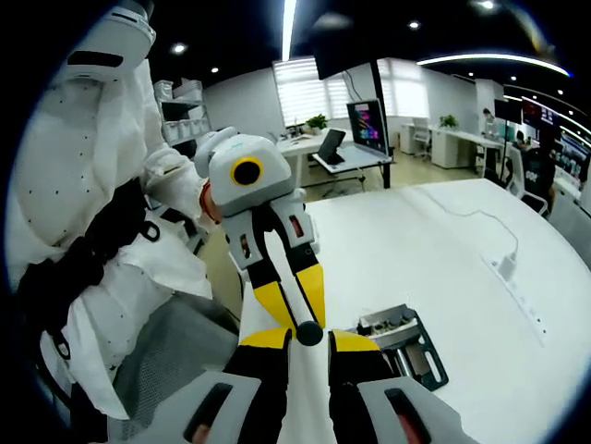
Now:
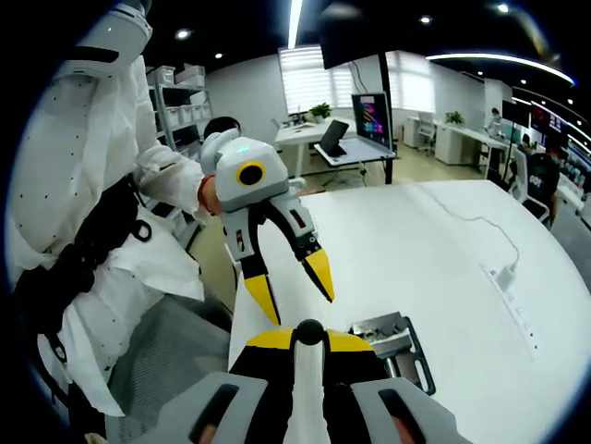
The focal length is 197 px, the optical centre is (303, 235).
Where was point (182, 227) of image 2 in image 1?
[186, 239]
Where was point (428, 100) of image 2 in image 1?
[421, 105]
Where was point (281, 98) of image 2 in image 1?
[277, 111]
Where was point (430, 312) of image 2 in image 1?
[436, 304]
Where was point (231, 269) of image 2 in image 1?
[236, 278]
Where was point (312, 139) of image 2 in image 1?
[310, 150]
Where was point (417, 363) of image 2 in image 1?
[427, 354]
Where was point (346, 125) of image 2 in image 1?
[343, 133]
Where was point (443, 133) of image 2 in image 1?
[438, 137]
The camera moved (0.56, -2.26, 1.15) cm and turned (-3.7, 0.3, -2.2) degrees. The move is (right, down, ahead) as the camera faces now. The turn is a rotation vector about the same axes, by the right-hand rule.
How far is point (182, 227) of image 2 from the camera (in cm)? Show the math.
Same point in image 1: (186, 239)
Lens distortion: too large to triangulate
Depth by eye ≈ 172.0 cm
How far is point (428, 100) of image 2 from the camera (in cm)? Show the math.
Same point in image 1: (421, 105)
Lens distortion: too large to triangulate
Depth by eye ≈ 305.7 cm
